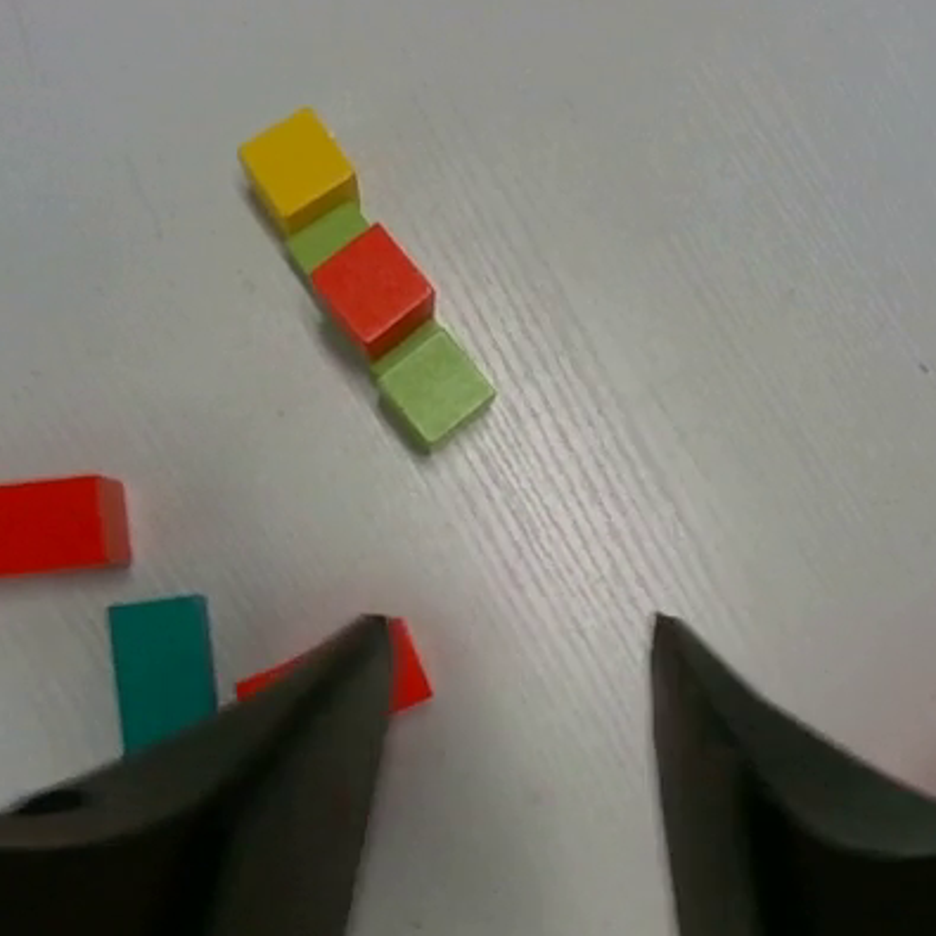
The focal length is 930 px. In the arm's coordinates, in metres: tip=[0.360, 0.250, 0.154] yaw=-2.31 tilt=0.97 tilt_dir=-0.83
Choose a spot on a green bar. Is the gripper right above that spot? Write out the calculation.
Green bar: at (162, 638)
Spot straight below the gripper: (480, 623)
Gap right in the picture ≈ -0.092 m
Gap up in the picture ≈ -0.006 m
Picture right, in the arm's axes = (cos(yaw), sin(yaw)) = (cos(-2.31), sin(-2.31)) = (-0.674, -0.739)
Picture up, in the arm's axes = (-sin(yaw), cos(yaw)) = (0.739, -0.674)
Move = gap right × picture right + gap up × picture up = -0.092 × (-0.674, -0.739) + (-0.006) × (0.739, -0.674) = (0.058, 0.072) m
Target = tip + move = (0.360, 0.250) + (0.058, 0.072) = (0.418, 0.322) m
Distance to move = √(0.058² + 0.072²) = 0.092 m
Lined up (within 0.02 m)? 0.092 ≥ 0.02, so no
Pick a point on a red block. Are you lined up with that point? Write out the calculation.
Red block: at (29, 527)
Spot straight below the gripper: (480, 623)
Gap right in the picture ≈ -0.124 m
Gap up in the picture ≈ 0.025 m
Picture right, in the arm's axes = (cos(yaw), sin(yaw)) = (cos(-2.31), sin(-2.31)) = (-0.674, -0.739)
Picture up, in the arm's axes = (-sin(yaw), cos(yaw)) = (0.739, -0.674)
Move = gap right × picture right + gap up × picture up = -0.124 × (-0.674, -0.739) + 0.025 × (0.739, -0.674) = (0.102, 0.075) m
Target = tip + move = (0.360, 0.250) + (0.102, 0.075) = (0.462, 0.325) m
Distance to move = √(0.102² + 0.075²) = 0.127 m
Lined up (within 0.02 m)? 0.127 ≥ 0.02, so no
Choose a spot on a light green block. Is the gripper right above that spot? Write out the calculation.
Light green block: at (434, 389)
Spot straight below the gripper: (480, 623)
Gap right in the picture ≈ -0.016 m
Gap up in the picture ≈ 0.067 m
Picture right, in the arm's axes = (cos(yaw), sin(yaw)) = (cos(-2.31), sin(-2.31)) = (-0.674, -0.739)
Picture up, in the arm's axes = (-sin(yaw), cos(yaw)) = (0.739, -0.674)
Move = gap right × picture right + gap up × picture up = -0.016 × (-0.674, -0.739) + 0.067 × (0.739, -0.674) = (0.060, -0.033) m
Target = tip + move = (0.360, 0.250) + (0.060, -0.033) = (0.420, 0.217) m
Distance to move = √(0.060² + (-0.033)²) = 0.068 m
Lined up (within 0.02 m)? 0.068 ≥ 0.02, so no
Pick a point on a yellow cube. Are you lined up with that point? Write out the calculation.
Yellow cube: at (299, 167)
Spot straight below the gripper: (480, 623)
Gap right in the picture ≈ -0.056 m
Gap up in the picture ≈ 0.129 m
Picture right, in the arm's axes = (cos(yaw), sin(yaw)) = (cos(-2.31), sin(-2.31)) = (-0.674, -0.739)
Picture up, in the arm's axes = (-sin(yaw), cos(yaw)) = (0.739, -0.674)
Move = gap right × picture right + gap up × picture up = -0.056 × (-0.674, -0.739) + 0.129 × (0.739, -0.674) = (0.133, -0.046) m
Target = tip + move = (0.360, 0.250) + (0.133, -0.046) = (0.493, 0.204) m
Distance to move = √(0.133² + (-0.046)²) = 0.141 m
Lined up (within 0.02 m)? 0.141 ≥ 0.02, so no
